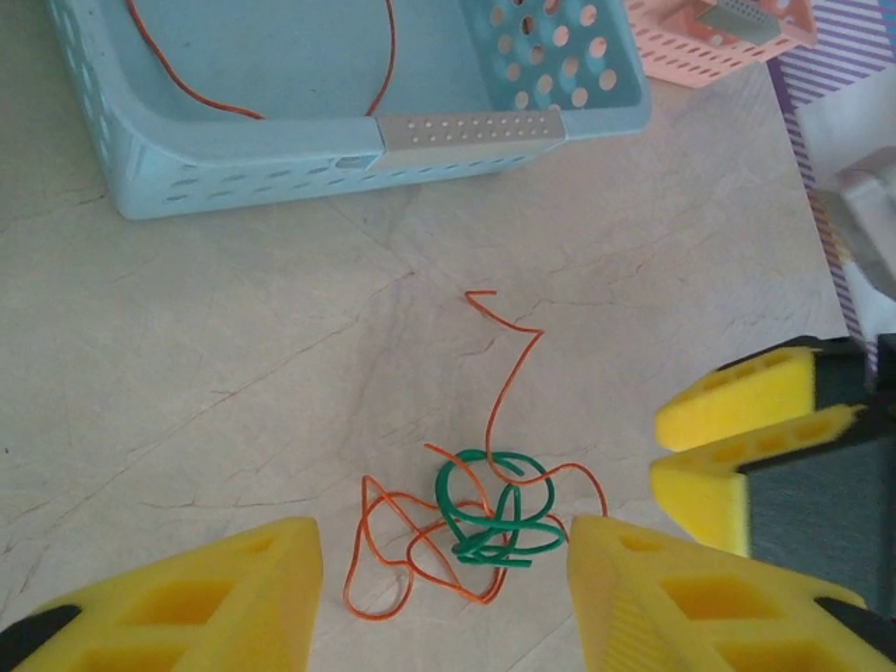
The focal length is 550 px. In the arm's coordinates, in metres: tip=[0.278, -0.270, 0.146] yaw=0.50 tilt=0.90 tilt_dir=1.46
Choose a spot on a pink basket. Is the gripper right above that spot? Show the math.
Pink basket: at (686, 52)
Where the gripper would land: (232, 509)
Offset right in the picture ≈ 0.249 m
Offset up in the picture ≈ 0.279 m
Picture right, in the arm's axes = (cos(yaw), sin(yaw)) = (cos(0.50), sin(0.50)) = (0.878, 0.479)
Picture up, in the arm's axes = (-sin(yaw), cos(yaw)) = (-0.479, 0.878)
Move = offset right * picture right + offset up * picture up = 0.249 * (0.878, 0.479) + 0.279 * (-0.479, 0.878) = (0.085, 0.364) m
New position = tip + move = (0.278, -0.270) + (0.085, 0.364) = (0.363, 0.094) m
Length of the move = sqrt(0.085^2 + 0.364^2) = 0.374 m
Lined up (within 0.02 m)? 0.374 >= 0.02, so no
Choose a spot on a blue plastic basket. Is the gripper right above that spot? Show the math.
Blue plastic basket: at (501, 80)
Where the gripper would land: (232, 509)
Offset right in the picture ≈ 0.110 m
Offset up in the picture ≈ 0.210 m
Picture right, in the arm's axes = (cos(yaw), sin(yaw)) = (cos(0.50), sin(0.50)) = (0.878, 0.479)
Picture up, in the arm's axes = (-sin(yaw), cos(yaw)) = (-0.479, 0.878)
Move = offset right * picture right + offset up * picture up = 0.110 * (0.878, 0.479) + 0.210 * (-0.479, 0.878) = (-0.004, 0.237) m
New position = tip + move = (0.278, -0.270) + (-0.004, 0.237) = (0.274, -0.033) m
Length of the move = sqrt((-0.004)^2 + 0.237^2) = 0.237 m
Lined up (within 0.02 m)? 0.237 >= 0.02, so no
